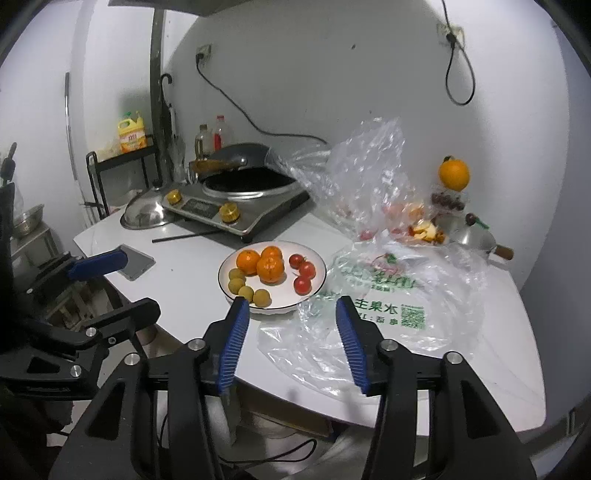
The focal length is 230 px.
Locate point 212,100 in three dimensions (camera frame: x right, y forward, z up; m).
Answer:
(-0.356, 0.829, 0.629)

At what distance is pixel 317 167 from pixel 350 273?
0.334m

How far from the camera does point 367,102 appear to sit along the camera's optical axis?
0.610 m

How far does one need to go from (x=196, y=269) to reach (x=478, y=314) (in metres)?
0.502

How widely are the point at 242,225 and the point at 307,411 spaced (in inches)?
13.24

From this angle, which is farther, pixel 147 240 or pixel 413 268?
pixel 147 240

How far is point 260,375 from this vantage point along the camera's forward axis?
24.0cm

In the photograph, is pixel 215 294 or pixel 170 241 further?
pixel 170 241

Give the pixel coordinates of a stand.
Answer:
(125, 158)

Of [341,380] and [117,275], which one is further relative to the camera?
[117,275]

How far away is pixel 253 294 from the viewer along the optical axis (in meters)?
0.328

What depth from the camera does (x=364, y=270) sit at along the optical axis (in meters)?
0.401

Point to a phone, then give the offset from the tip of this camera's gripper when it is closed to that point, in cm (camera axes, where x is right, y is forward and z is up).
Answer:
(135, 260), offset (-35.1, 29.0, -0.6)

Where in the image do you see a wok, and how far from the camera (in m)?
(249, 180), 0.570 m

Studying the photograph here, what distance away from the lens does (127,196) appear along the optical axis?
101.8 cm

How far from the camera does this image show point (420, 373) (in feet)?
0.206

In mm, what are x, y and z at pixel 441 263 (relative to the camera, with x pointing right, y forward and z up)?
(254, 325, -37)

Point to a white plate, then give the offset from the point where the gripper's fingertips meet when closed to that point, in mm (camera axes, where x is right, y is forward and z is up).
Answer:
(316, 286), offset (36, 224, -35)

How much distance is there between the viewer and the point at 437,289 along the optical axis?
1.098 ft

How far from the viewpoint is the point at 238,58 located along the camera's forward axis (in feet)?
2.270

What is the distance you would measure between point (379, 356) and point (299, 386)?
0.202m
